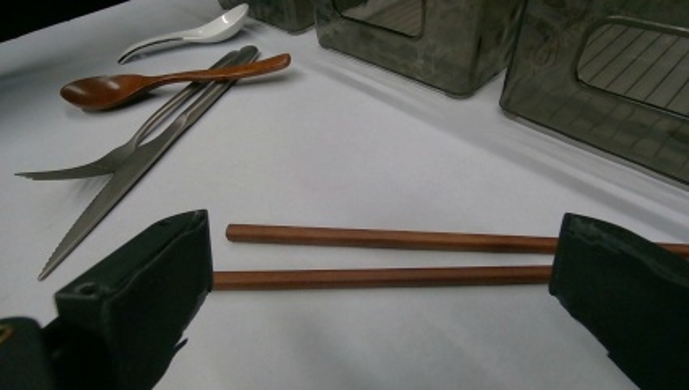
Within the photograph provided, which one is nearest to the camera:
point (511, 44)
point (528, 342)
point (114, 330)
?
point (114, 330)

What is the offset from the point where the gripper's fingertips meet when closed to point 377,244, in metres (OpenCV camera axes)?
(0.006, 0.016, 0.046)

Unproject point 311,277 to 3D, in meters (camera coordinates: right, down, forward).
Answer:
(-0.014, 0.035, 0.150)

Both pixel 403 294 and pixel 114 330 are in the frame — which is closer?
pixel 114 330

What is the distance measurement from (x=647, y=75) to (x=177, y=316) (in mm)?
279

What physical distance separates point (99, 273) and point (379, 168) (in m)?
0.15

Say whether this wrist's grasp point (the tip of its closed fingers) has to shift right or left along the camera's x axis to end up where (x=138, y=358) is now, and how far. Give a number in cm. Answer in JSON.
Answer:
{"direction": "left", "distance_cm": 4.7}

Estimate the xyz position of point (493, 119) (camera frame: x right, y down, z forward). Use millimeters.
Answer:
(88, -45, 208)

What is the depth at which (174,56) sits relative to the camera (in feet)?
1.08

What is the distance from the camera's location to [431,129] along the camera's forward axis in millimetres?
209

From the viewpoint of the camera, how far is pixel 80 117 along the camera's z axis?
0.902 ft

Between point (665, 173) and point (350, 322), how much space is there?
0.525 feet

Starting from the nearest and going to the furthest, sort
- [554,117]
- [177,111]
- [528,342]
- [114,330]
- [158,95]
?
[114,330]
[528,342]
[554,117]
[177,111]
[158,95]

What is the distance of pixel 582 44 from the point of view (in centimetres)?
15.8

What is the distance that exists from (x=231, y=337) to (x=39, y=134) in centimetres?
24.6

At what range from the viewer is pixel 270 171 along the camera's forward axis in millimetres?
203

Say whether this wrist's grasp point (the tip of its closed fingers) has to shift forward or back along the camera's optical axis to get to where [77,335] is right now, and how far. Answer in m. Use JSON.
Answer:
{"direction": "back", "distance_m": 0.055}

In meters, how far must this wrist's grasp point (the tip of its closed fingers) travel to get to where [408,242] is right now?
0.05

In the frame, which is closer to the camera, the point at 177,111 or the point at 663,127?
the point at 663,127

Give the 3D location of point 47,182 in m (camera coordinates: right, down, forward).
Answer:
(-0.189, -0.008, 0.224)

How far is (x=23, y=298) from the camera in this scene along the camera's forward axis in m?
0.17

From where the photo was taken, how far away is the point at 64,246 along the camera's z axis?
0.597 ft

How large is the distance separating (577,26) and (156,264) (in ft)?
0.61

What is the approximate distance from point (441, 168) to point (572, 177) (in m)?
0.06

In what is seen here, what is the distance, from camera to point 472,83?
219 millimetres

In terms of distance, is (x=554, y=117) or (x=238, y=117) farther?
(x=238, y=117)

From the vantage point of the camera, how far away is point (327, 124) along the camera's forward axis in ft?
0.74
